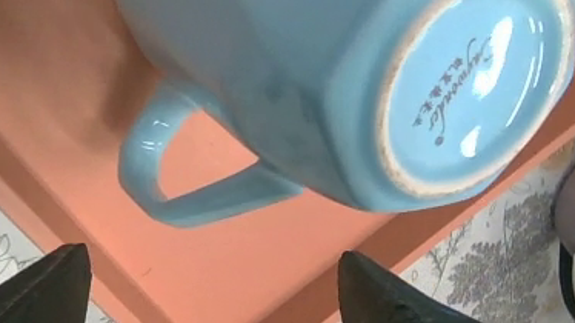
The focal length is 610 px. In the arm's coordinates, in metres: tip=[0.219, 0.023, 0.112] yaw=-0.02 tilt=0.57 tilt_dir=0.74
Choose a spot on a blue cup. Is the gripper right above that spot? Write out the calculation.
Blue cup: at (354, 0)
Going straight down, the gripper lands at: (171, 208)
Error right in the image ≈ 0.012 m
Error up in the image ≈ 0.067 m
Image right, in the arm's axes = (cos(yaw), sin(yaw)) = (cos(-0.02), sin(-0.02)) = (1.000, -0.020)
Image up, in the arm's axes = (-sin(yaw), cos(yaw)) = (0.020, 1.000)
Move = error right · image right + error up · image up = 0.012 · (1.000, -0.020) + 0.067 · (0.020, 1.000) = (0.013, 0.067) m
New position = tip + move = (0.219, 0.023) + (0.013, 0.067) = (0.232, 0.090) m
Distance to move = √(0.013² + 0.067²) = 0.068 m
Lined up (within 0.02 m)? 0.068 ≥ 0.02, so no
